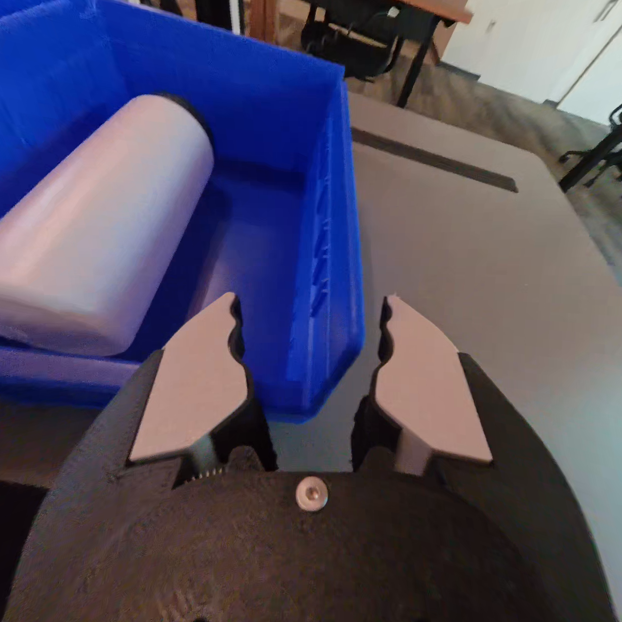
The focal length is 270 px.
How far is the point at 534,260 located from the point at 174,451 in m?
0.413

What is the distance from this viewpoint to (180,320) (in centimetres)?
18.8

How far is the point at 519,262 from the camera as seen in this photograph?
0.314 metres

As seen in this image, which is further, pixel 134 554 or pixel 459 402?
pixel 459 402

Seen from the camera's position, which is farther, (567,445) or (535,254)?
(535,254)

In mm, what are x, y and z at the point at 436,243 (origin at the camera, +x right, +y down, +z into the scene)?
(142, -76, 299)

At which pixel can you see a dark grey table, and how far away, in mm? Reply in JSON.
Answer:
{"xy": [474, 269], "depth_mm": 290}

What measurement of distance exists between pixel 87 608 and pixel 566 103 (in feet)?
18.067

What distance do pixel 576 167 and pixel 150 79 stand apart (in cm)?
253.3

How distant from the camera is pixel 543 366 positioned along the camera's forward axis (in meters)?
0.236

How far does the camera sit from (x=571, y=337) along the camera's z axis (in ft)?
0.867

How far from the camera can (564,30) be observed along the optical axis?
297.5 cm

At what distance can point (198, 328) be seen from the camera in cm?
9.9

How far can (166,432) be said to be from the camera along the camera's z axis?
0.064 meters

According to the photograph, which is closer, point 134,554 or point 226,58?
point 134,554

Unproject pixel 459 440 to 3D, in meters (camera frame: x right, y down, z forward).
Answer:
(0.036, 0.031, 0.064)

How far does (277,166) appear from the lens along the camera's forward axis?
0.304 metres

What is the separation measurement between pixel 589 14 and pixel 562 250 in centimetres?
481.3
